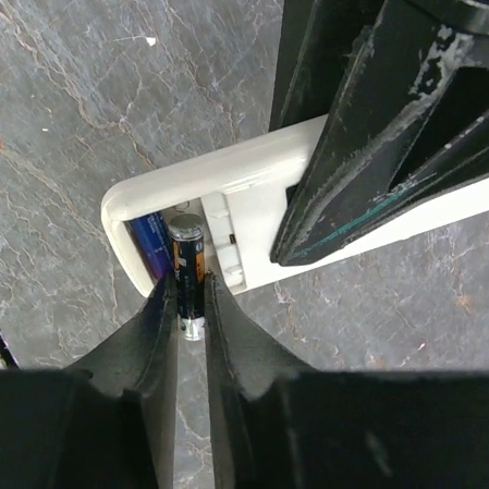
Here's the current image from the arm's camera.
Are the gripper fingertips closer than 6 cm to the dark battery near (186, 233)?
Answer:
yes
